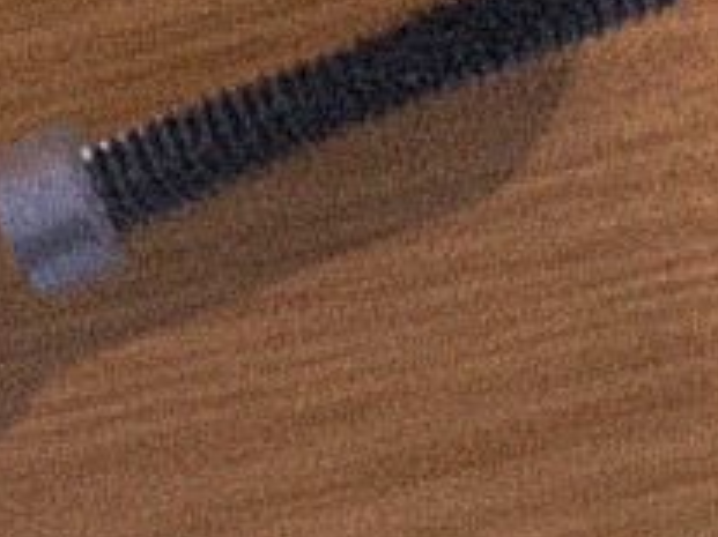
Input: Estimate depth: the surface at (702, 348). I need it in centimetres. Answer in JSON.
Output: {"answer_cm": 13.5}
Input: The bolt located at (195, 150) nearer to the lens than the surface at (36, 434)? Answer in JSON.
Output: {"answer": true}
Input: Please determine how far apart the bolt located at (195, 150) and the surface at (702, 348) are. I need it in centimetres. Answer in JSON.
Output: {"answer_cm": 5.1}
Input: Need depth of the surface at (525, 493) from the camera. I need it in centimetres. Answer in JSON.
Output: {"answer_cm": 14.1}
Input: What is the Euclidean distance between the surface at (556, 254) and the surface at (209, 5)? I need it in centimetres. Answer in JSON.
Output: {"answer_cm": 3.7}
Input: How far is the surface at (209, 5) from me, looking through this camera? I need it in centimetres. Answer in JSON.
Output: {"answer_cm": 11.0}
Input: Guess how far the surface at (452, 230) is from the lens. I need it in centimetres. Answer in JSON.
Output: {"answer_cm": 12.5}
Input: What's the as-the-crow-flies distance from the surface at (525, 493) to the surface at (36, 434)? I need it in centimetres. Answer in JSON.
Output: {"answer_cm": 4.5}
